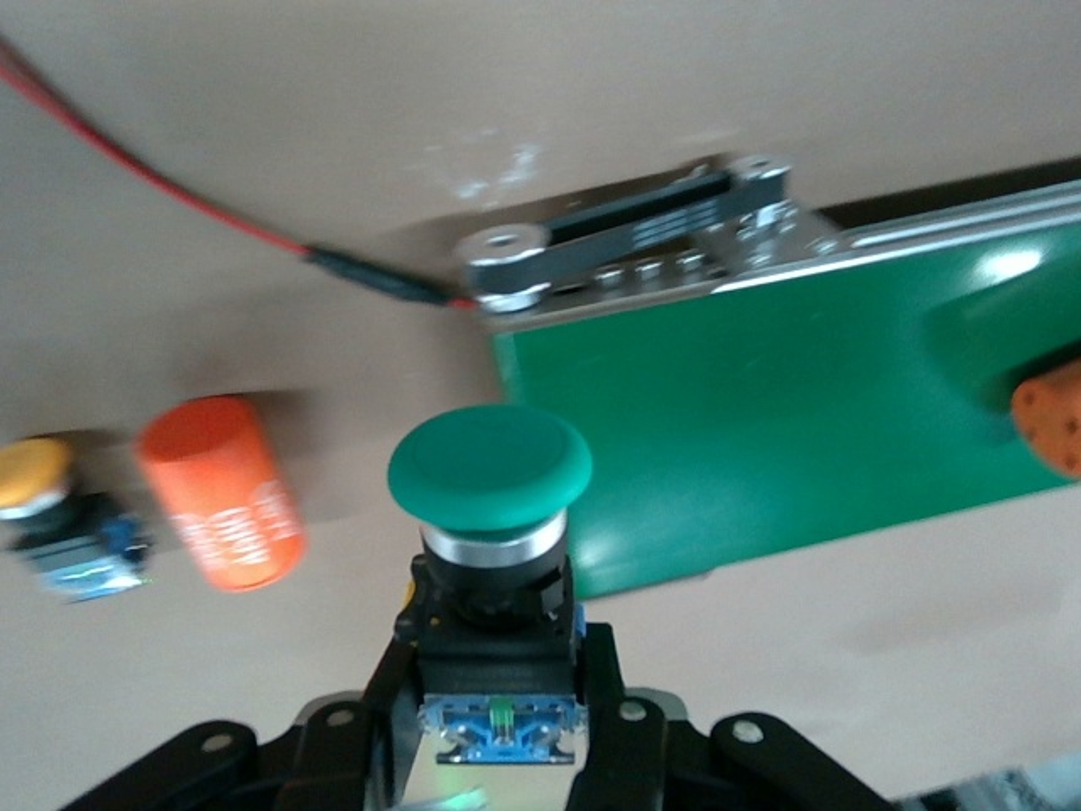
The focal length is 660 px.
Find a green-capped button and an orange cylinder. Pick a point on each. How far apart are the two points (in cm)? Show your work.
Green-capped button: at (482, 468), depth ≈ 12.6 cm
Orange cylinder: at (205, 451), depth ≈ 26.4 cm
Difference in the image plane ≈ 12.6 cm
Depth difference = 26.4 − 12.6 = 13.8 cm
Total distance = √(difference in the image plane² + depth difference²) = √(12.6² + 13.8²) = 18.7 cm
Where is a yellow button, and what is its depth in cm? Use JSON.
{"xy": [36, 465], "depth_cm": 27.7}
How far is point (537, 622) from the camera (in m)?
0.134
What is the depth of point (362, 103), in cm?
23.5
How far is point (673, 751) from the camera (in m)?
0.112
